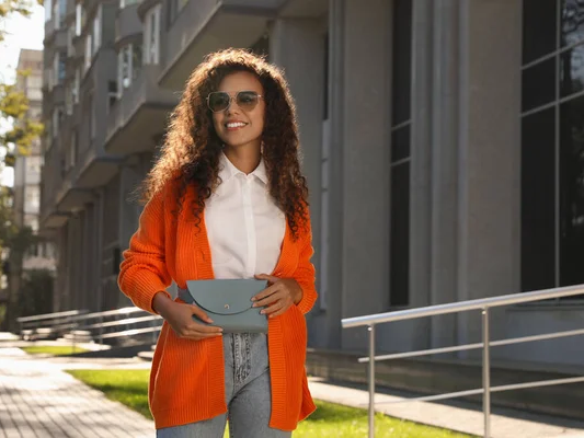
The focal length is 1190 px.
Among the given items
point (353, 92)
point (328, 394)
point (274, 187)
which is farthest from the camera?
point (353, 92)

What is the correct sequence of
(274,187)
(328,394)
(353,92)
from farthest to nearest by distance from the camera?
(353,92)
(328,394)
(274,187)

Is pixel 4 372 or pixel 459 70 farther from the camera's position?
pixel 4 372

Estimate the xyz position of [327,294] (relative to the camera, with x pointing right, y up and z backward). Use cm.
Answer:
(60, -129, -2046)

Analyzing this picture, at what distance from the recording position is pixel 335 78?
20304mm

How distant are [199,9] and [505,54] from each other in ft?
36.0

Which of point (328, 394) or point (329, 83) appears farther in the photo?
point (329, 83)

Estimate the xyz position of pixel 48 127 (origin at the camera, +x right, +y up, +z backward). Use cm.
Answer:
(-1325, 498, -6457)

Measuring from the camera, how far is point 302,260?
339 cm

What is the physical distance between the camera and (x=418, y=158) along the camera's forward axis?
16469mm

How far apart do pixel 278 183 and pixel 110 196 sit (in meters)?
45.7

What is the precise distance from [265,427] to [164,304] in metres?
0.42

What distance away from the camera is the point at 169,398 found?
10.4 ft

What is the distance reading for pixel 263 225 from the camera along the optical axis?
3296 mm

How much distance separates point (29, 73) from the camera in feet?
79.0

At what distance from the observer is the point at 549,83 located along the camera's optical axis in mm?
15029

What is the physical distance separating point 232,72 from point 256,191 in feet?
1.15

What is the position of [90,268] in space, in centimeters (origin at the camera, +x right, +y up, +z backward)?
(-897, -222, -5280)

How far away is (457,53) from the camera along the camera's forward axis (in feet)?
51.3

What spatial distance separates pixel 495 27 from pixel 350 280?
5.86m

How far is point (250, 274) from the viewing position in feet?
10.7

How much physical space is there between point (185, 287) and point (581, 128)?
38.1 ft
